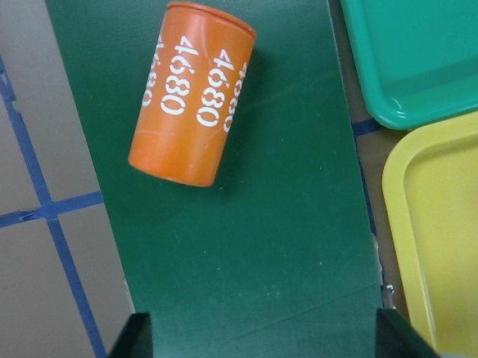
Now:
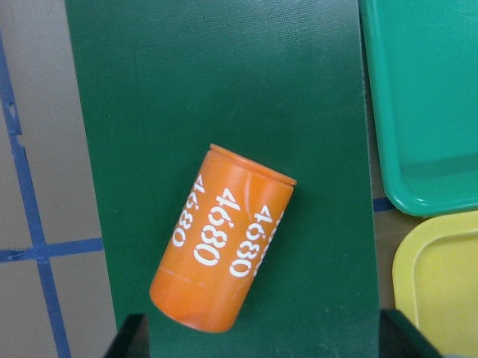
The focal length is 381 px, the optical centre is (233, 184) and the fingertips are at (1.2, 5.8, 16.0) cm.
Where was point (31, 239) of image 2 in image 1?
[38, 199]
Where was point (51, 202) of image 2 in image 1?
[51, 161]
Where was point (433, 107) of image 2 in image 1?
[408, 20]
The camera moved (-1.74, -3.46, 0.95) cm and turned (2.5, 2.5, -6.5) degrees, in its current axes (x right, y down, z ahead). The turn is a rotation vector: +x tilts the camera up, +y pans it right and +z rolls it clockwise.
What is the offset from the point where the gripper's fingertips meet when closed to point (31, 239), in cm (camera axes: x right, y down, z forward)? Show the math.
In image 1: (38, 199)
Lens distortion: small
With the camera's turn undone = (38, 199) rotated by (-2.5, -2.5, 6.5) degrees = (15, 192)
Disparity in y = 192 - 239 = -47 px
Pixels from centre = 192 - 184 = 8 px
Depth = (focal length × move down - pixels from centre × move ahead) / disparity = (381 × (-3.46) - 8 × 0.95) / (-47) = (-1318.26 - 7.6) / (-47) = -1325.86 / (-47) = 28.2 cm
Right of the camera = (x - centre x) × depth / focal length = (31 - 233) × 28.2 / 381 = -15.0 cm
Down from the camera = (y - centre y) × depth / focal length = (239 - 184) × 28.2 / 381 = 4.1 cm
From the fingertips = (right, down, depth) - fingertips = (-15.0, 4.1, 28.2) - (1.2, 5.8, 16.0) = (-16.2, -1.7, 12.2) cm
Would closing now pinch that exact spot? no
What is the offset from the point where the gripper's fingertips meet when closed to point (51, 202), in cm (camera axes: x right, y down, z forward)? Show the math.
In image 1: (51, 161)
Lens distortion: small
With the camera's turn undone = (51, 161) rotated by (-2.5, -2.5, 6.5) degrees = (34, 156)
Disparity in y = 156 - 202 = -46 px
Pixels from centre = 156 - 184 = -28 px
Depth = (focal length × move down - pixels from centre × move ahead) / disparity = (381 × (-3.46) - (-28) × 0.95) / (-46) = (-1318.26 - (-26.6)) / (-46) = -1291.66 / (-46) = 28.1 cm
Right of the camera = (x - centre x) × depth / focal length = (51 - 233) × 28.1 / 381 = -13.4 cm
Down from the camera = (y - centre y) × depth / focal length = (202 - 184) × 28.1 / 381 = 1.3 cm
From the fingertips = (right, down, depth) - fingertips = (-13.4, 1.3, 28.1) - (1.2, 5.8, 16.0) = (-14.6, -4.5, 12.1) cm
Would closing now pinch that exact spot? no
